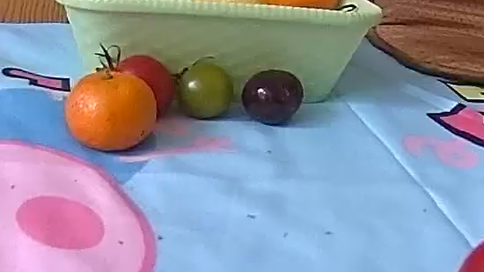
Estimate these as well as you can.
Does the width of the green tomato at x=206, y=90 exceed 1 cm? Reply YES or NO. YES
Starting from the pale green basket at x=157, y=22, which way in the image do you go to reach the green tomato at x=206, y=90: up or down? down
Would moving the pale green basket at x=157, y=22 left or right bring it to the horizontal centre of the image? right
